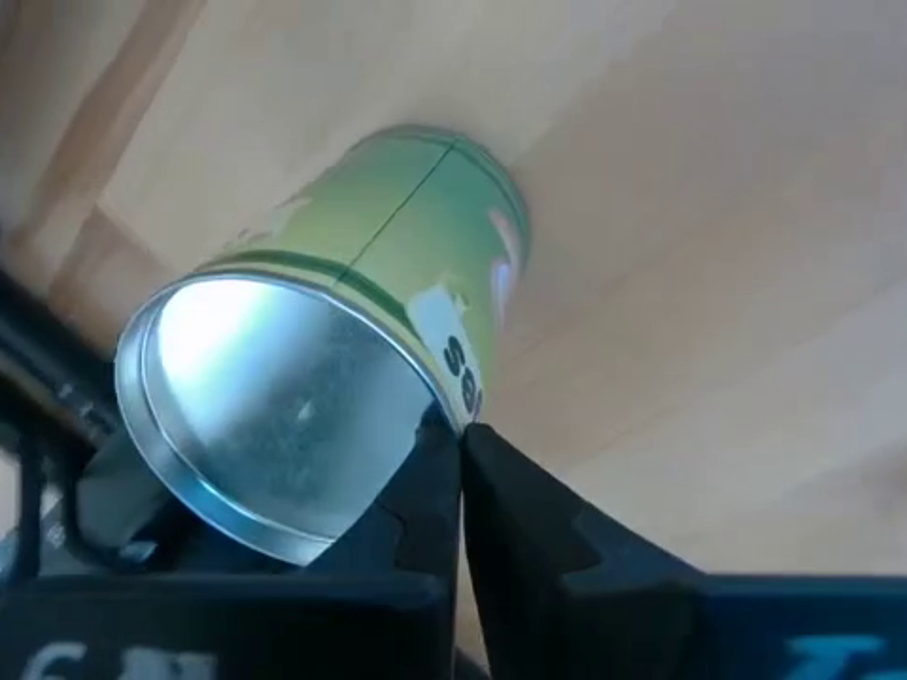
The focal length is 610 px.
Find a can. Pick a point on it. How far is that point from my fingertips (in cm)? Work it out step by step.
Where the fingertips would meet: at (451, 453), depth ≈ 11.0 cm
Can: at (295, 352), depth ≈ 12.6 cm
Forward = object depth - fingertip depth = 12.6 - 11.0 = 1.6 cm
Right of the fingertips ≈ -3.0 cm
Down from the fingertips ≈ -1.8 cm
Total distance = √(forward² + right² + down²) = √(1.6² + (-3.0)² + (-1.8)²) = 3.8 cm
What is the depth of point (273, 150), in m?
0.198
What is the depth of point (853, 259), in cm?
16.6
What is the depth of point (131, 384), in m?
0.126
